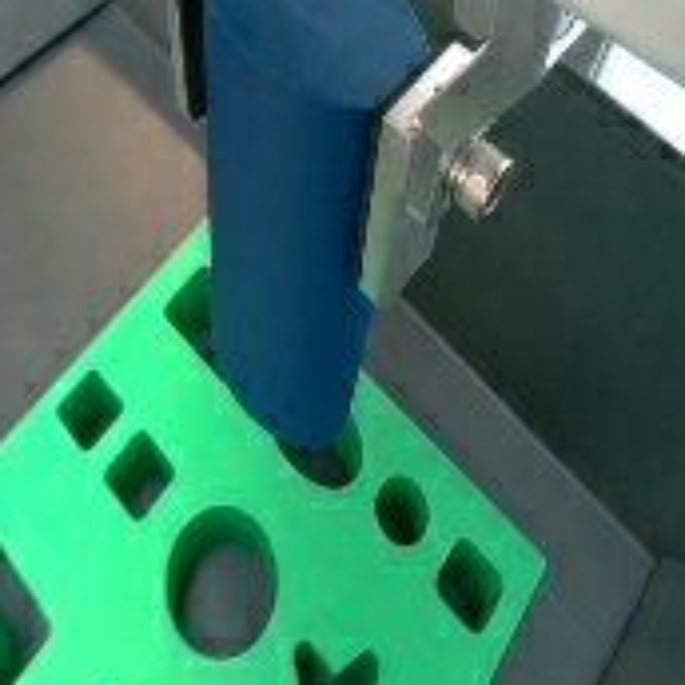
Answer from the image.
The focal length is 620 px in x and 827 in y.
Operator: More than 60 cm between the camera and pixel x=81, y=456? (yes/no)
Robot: No.
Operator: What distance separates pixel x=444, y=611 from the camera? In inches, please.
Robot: About 11.9 in from the camera.
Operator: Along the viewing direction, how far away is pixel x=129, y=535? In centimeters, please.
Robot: Depth: 29.4 cm.
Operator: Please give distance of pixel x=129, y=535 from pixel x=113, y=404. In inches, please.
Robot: I'd say 2.7 in.
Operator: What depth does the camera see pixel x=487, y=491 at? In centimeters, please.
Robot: 38.0 cm, roughly.
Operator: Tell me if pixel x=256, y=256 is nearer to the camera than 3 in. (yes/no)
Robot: No.
